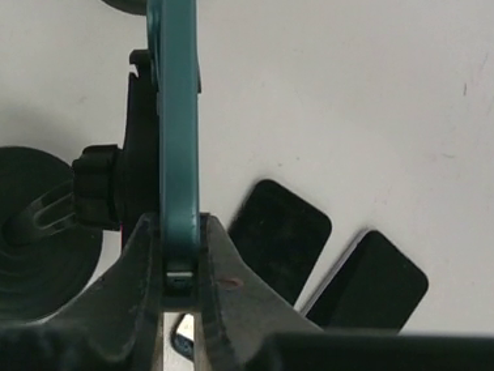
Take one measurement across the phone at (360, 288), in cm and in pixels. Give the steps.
Actual size ≈ 7.3 cm
Edge pixels: (334, 268), (406, 323)
Apparent size = sqrt((406 - 334)^2 + (323 - 268)^2) = 91 px
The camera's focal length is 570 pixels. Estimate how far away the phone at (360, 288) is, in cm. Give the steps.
Depth = focal length * actual size / apparent size = 570 * 7.3 / 91 = 45.7 cm
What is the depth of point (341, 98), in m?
0.480
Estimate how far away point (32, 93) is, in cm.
42.0
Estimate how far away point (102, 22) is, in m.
0.444
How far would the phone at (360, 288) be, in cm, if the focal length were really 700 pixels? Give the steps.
Depth = focal length * actual size / apparent size = 700 * 7.3 / 91 = 56.2 cm
